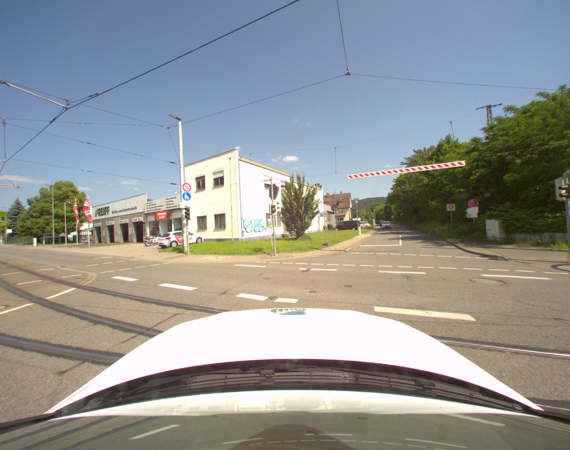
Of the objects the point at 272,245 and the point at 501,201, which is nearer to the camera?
the point at 272,245

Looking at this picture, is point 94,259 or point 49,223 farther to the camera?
point 49,223

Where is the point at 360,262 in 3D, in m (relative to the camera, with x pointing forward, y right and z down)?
(9.83, 3.33, 1.62)

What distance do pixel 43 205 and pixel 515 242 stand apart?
211ft

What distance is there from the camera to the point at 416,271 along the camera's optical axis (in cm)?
753

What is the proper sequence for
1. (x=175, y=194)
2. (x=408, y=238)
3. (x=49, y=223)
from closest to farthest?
(x=408, y=238) → (x=175, y=194) → (x=49, y=223)

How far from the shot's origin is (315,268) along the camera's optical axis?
870cm

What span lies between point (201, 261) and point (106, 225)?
3619 cm

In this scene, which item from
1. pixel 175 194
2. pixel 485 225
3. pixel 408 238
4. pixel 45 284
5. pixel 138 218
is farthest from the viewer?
pixel 138 218

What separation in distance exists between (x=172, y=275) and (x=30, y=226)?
2070 inches

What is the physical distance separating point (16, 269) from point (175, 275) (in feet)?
34.8

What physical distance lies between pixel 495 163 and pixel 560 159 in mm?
3068

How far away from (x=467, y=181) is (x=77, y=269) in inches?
1019

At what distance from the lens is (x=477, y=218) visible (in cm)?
1718

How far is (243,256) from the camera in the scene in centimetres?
1282

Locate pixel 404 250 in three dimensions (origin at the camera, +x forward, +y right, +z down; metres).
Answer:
(12.72, 6.87, 1.46)

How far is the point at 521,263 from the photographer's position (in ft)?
27.7

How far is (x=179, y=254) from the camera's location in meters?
15.1

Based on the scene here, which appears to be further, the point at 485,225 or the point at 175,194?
the point at 175,194

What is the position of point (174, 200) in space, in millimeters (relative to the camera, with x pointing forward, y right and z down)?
(25844, -12869, -2823)

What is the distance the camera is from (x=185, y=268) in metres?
9.78

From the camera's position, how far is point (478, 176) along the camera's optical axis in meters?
15.5

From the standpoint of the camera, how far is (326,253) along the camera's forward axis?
13.0 meters
